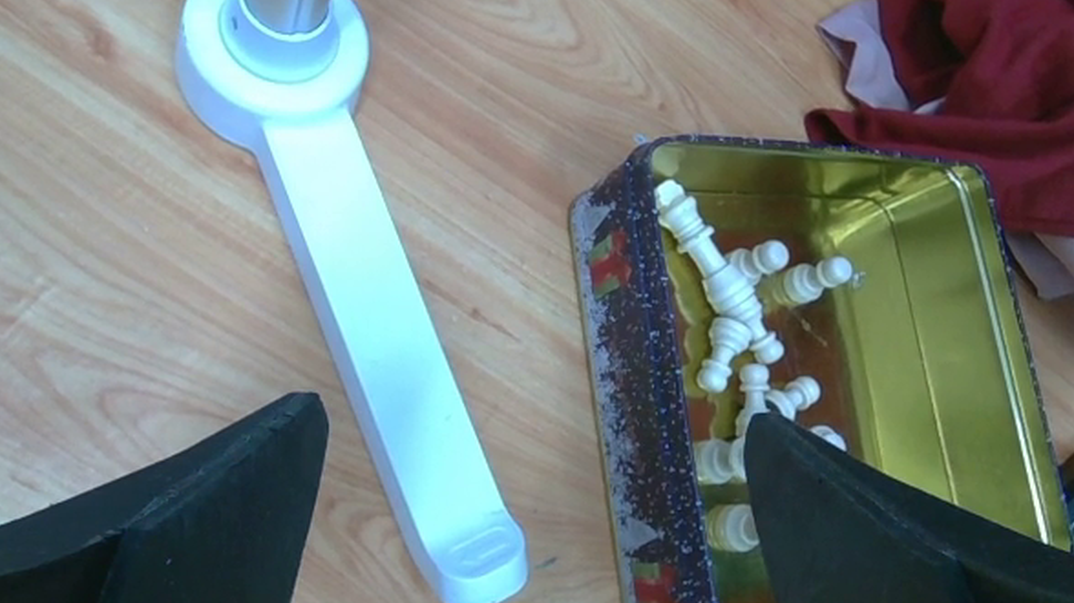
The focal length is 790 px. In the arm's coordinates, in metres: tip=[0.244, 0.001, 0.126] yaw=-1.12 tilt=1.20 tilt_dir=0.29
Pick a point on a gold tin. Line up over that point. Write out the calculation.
Gold tin: pixel (625, 371)
Going straight down, the gripper lands at: (403, 473)
Gap right in the picture ≈ 0.070 m
Gap up in the picture ≈ 0.037 m
Picture right, in the arm's axes = (cos(yaw), sin(yaw)) = (cos(-1.12), sin(-1.12)) = (0.436, -0.900)
Picture up, in the arm's axes = (-sin(yaw), cos(yaw)) = (0.900, 0.436)
Move = gap right · picture right + gap up · picture up = 0.070 · (0.436, -0.900) + 0.037 · (0.900, 0.436) = (0.064, -0.047) m
New position = tip + move = (0.244, 0.001) + (0.064, -0.047) = (0.308, -0.046) m
Distance to move = √(0.064² + (-0.047)²) = 0.079 m
Lined up before the move (within 0.02 m)? 0.079 ≥ 0.02, so no
